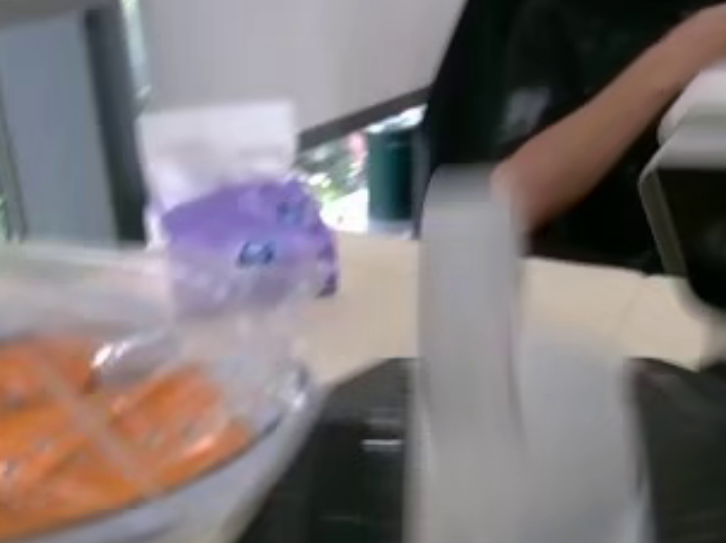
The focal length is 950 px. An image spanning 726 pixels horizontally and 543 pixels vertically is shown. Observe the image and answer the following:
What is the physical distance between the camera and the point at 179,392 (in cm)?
43.2

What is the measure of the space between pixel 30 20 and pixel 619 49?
0.597 metres

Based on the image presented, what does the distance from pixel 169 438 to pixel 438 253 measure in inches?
13.38

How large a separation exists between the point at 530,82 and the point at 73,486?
78.3 centimetres

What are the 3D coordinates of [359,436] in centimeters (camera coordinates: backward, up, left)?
(-7.9, -1.4, 0.0)

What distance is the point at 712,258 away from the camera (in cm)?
18.7

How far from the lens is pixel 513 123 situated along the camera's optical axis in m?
1.053

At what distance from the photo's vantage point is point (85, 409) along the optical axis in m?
0.402

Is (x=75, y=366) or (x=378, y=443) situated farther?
(x=75, y=366)

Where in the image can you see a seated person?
[683,8]

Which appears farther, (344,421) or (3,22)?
(3,22)

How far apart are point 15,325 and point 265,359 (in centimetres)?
11.3

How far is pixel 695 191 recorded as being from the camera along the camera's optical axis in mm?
178

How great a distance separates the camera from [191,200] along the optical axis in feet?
1.997

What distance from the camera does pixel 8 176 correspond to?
42.92 inches

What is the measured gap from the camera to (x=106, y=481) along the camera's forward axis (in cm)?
40.0

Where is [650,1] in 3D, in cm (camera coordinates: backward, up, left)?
(-103.1, 29.6, -31.4)

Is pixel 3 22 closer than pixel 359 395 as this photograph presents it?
No
